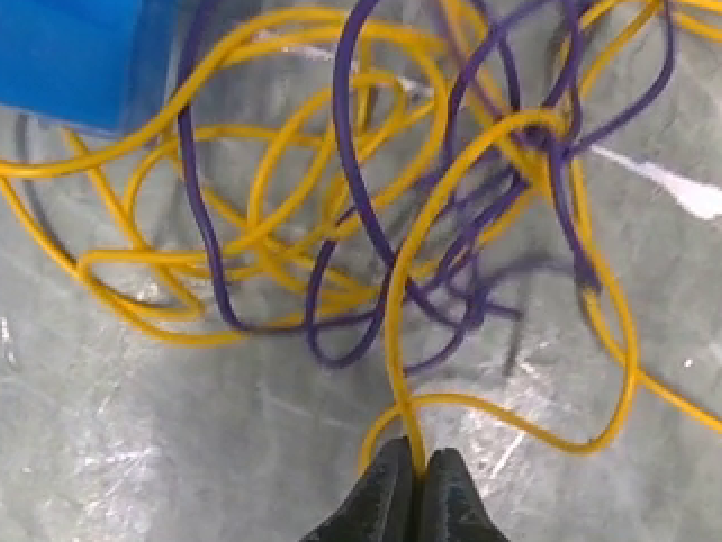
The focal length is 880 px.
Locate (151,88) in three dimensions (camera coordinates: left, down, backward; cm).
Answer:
(3.0, -2.6, -13.6)

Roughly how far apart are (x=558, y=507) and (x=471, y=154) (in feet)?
0.250

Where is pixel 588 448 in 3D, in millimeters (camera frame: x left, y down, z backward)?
(-48, 37, -178)

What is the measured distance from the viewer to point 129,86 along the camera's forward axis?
0.393ft

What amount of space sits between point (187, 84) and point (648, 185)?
9.1 cm

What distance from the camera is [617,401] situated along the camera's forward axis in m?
0.179

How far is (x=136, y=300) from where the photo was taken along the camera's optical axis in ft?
0.572

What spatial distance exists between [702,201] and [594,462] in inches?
2.32

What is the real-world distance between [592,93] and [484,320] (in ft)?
0.164

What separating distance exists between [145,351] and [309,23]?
70 mm

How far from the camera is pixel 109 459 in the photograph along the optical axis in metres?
0.176

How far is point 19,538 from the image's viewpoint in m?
0.176

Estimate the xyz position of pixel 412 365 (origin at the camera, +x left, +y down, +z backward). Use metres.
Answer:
(-0.011, 0.019, -0.177)

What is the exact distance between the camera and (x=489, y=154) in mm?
173

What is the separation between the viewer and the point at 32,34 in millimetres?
105

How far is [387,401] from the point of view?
17.7 centimetres

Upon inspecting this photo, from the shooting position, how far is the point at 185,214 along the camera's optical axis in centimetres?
17.3

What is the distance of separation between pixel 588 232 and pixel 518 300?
0.064ft
